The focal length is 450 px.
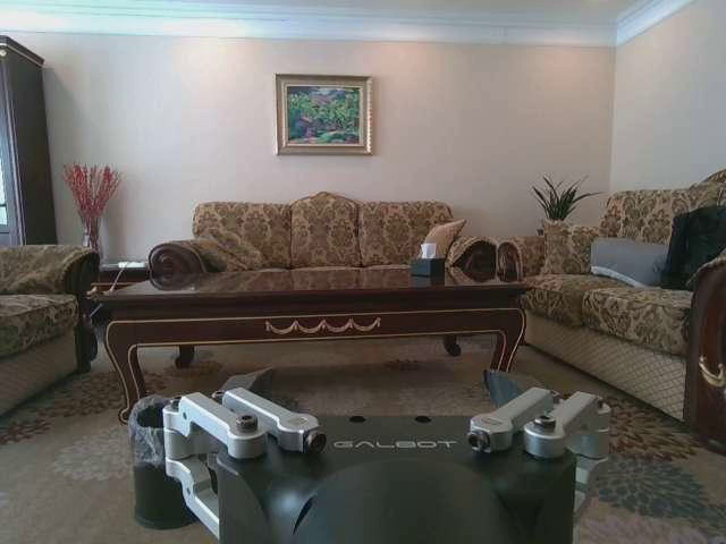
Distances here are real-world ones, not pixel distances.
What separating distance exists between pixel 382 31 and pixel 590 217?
8.002ft

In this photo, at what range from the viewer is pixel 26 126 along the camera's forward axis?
3197 millimetres

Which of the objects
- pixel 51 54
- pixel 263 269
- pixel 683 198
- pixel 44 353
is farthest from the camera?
pixel 51 54

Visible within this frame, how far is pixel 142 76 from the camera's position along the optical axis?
3.498 m

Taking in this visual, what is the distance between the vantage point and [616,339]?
187.9cm

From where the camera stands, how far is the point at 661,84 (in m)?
3.454

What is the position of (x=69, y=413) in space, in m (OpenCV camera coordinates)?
(-1.188, 0.573, 1.817)

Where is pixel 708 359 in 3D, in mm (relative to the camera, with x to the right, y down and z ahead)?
(1134, 276, 1421)

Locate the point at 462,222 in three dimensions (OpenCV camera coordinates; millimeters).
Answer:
(738, -367, 3136)

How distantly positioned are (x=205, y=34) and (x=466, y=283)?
3049mm

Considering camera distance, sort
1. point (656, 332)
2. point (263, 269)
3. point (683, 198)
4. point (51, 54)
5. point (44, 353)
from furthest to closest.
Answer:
1. point (51, 54)
2. point (263, 269)
3. point (683, 198)
4. point (44, 353)
5. point (656, 332)

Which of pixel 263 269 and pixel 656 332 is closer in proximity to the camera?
pixel 656 332

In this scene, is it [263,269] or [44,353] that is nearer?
[44,353]

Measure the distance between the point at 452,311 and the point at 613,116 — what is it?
10.734 feet

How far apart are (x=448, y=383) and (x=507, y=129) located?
2.648 metres

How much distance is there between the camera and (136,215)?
142.11 inches

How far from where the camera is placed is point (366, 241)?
11.432 ft

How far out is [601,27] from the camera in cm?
386.6

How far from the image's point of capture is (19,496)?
1246mm

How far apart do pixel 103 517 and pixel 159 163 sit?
3.030 meters

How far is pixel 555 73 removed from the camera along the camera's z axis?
385.5 centimetres

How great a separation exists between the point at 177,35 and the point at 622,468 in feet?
13.052

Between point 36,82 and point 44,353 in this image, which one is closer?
point 44,353
